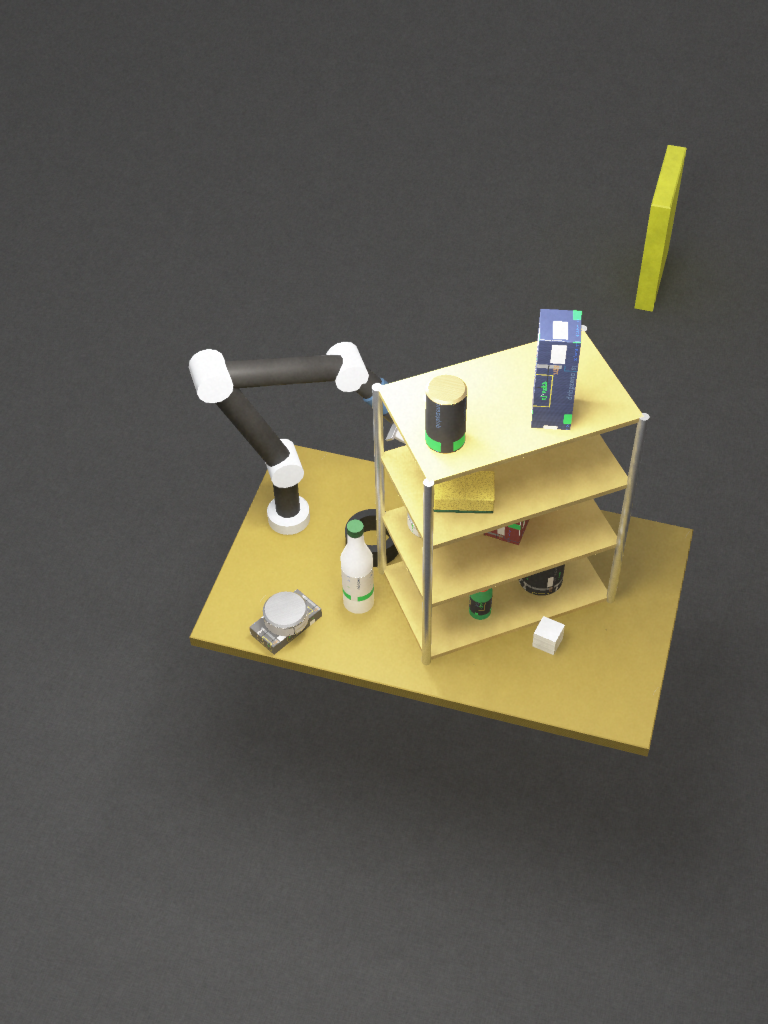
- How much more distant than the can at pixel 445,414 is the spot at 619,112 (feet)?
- roughly 8.6 ft
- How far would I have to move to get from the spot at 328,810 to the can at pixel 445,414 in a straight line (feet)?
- roughly 4.2 ft
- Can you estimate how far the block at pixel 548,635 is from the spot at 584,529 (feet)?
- roughly 0.7 ft
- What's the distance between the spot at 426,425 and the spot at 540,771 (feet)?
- roughly 4.1 ft
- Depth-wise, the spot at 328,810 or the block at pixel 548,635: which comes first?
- the block at pixel 548,635
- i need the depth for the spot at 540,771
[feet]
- roughly 10.5 ft
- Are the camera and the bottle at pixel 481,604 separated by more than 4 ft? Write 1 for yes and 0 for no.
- 1
